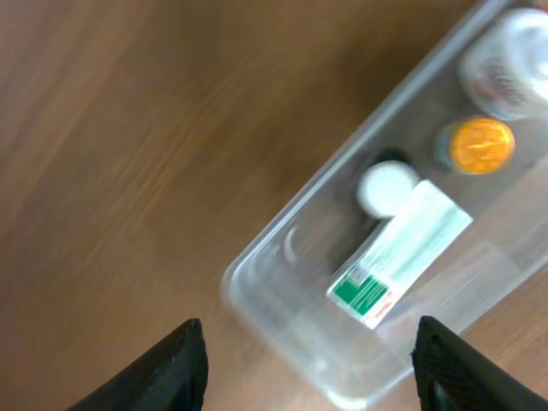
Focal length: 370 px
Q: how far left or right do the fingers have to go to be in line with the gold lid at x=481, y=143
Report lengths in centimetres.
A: Right: 11.4 cm
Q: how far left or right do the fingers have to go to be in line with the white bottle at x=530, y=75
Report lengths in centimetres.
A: Right: 11.6 cm
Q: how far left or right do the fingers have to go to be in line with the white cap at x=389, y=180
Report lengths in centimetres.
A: Right: 4.3 cm
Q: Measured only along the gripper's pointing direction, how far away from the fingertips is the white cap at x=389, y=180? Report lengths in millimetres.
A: Approx. 121 mm
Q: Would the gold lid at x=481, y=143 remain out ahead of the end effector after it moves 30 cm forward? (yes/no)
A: No
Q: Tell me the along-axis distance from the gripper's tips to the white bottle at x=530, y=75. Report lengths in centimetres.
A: Approx. 13.7 cm
